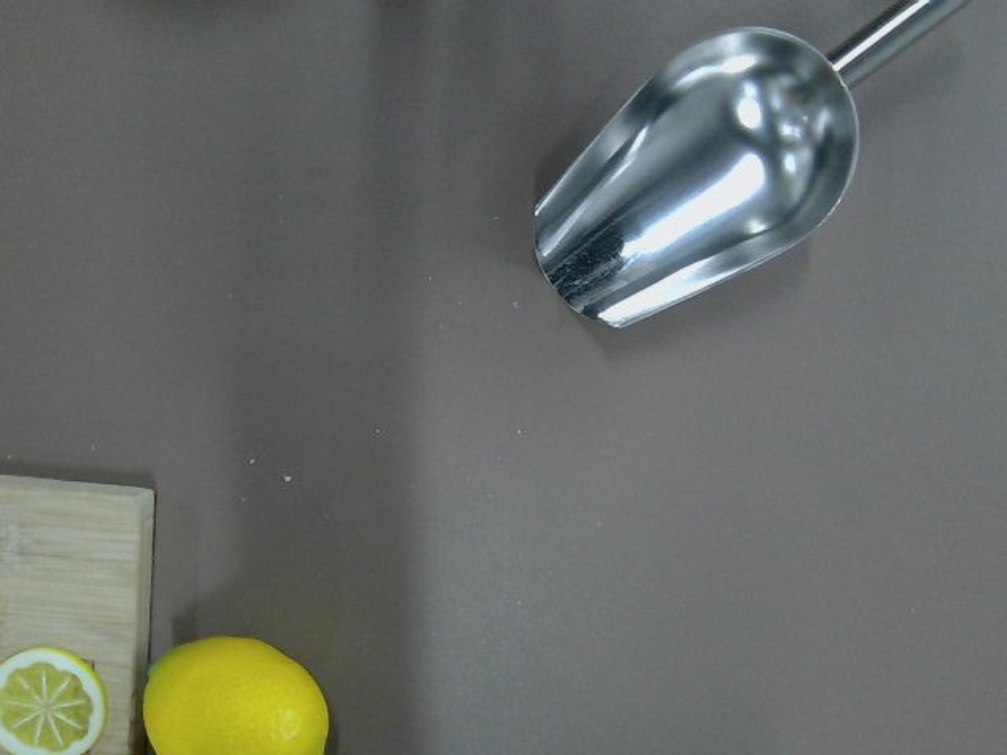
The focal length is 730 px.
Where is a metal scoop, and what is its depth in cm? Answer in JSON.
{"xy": [700, 175], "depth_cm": 32.7}
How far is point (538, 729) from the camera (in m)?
0.373
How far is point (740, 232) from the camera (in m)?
0.329
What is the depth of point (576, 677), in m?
0.371
